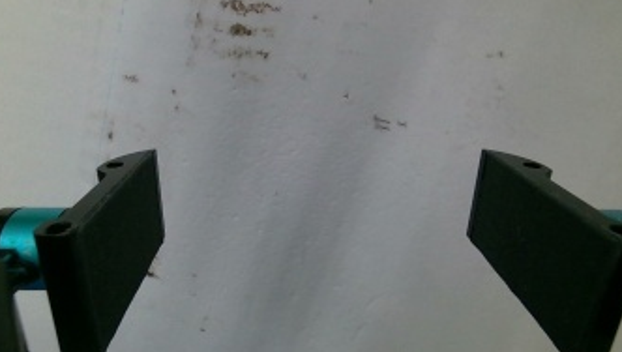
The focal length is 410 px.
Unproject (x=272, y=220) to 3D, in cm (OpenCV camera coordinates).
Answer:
(-2.0, 2.2, 20.8)

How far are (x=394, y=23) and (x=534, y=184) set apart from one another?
0.124m

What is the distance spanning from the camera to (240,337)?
8.68 inches

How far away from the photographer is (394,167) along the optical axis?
0.200 metres

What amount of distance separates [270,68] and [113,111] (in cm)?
8.5

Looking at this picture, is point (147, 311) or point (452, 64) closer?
point (452, 64)

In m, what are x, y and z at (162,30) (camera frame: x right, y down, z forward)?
(-0.073, -0.072, 0.193)

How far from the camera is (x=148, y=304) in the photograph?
22.0 cm

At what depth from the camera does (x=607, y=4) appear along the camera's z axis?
185mm

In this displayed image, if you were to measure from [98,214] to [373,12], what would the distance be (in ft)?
0.518

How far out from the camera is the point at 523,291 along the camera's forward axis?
0.300 feet

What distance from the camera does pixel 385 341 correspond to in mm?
217

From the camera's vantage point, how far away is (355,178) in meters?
0.202

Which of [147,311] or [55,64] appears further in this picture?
[147,311]

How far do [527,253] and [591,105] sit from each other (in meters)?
0.139

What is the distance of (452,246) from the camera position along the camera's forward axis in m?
0.207

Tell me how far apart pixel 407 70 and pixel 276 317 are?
0.466ft

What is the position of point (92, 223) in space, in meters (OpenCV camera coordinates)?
(-0.039, 0.009, 0.070)

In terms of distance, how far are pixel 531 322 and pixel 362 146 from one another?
12.2 cm

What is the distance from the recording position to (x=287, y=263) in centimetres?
21.1

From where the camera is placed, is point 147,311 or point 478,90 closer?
point 478,90
